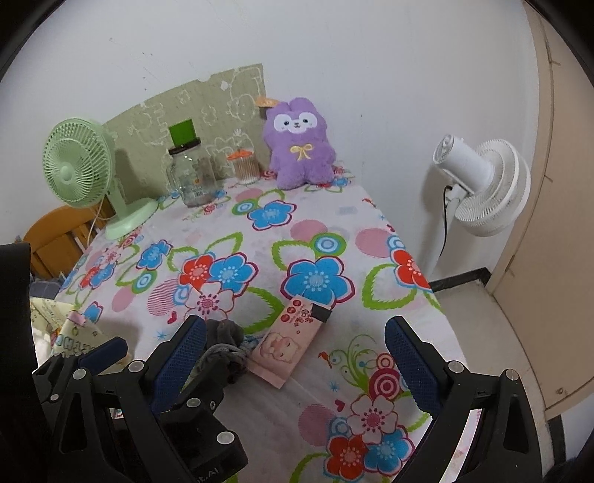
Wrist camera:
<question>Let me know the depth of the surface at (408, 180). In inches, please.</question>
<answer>24.1in</answer>
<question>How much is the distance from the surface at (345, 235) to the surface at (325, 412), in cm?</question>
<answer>22.6cm</answer>
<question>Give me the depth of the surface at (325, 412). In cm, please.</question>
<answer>14.8cm</answer>
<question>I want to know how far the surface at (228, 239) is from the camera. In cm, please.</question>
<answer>34.3cm</answer>
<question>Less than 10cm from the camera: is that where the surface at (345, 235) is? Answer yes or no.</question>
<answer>no</answer>
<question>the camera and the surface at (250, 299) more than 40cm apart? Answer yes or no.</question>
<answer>no</answer>
